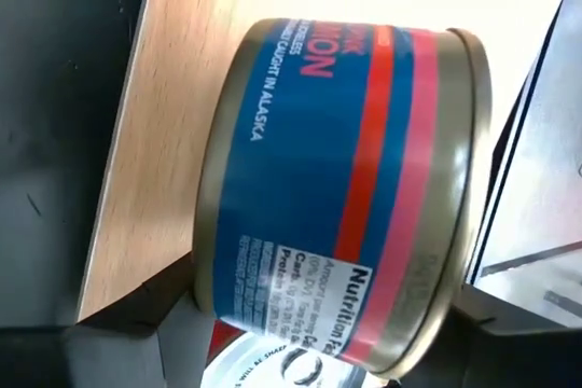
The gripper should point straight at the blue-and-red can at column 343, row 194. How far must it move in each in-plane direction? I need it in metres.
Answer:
Right: 0.004 metres; up: 0.034 metres.
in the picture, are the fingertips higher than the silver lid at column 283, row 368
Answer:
Yes.
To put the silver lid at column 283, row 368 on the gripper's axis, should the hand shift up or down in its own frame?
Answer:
Down.
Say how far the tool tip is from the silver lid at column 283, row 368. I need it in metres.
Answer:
0.070 metres.
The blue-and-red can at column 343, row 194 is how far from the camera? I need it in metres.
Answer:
0.061 metres.
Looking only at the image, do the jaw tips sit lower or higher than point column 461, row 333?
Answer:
Higher.
